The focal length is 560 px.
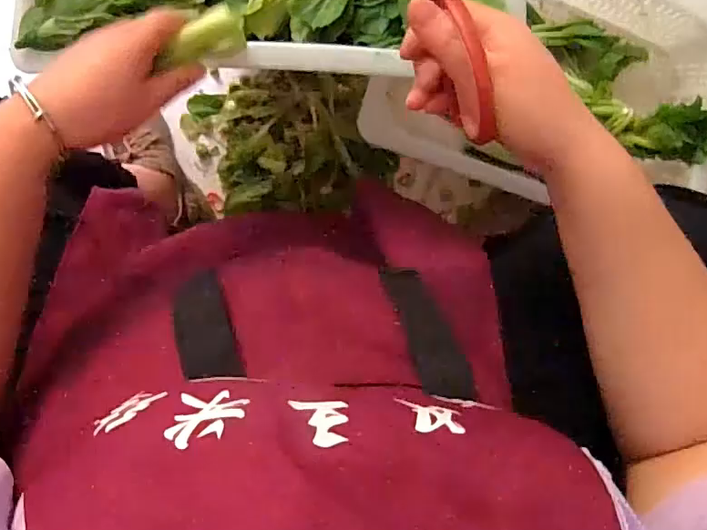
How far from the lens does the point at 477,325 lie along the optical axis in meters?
0.39

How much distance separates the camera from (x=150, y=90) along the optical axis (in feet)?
1.00

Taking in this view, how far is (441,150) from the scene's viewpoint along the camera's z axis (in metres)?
0.66

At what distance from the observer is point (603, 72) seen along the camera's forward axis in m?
0.68

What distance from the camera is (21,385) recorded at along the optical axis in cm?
26.6

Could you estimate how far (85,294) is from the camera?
0.38 meters
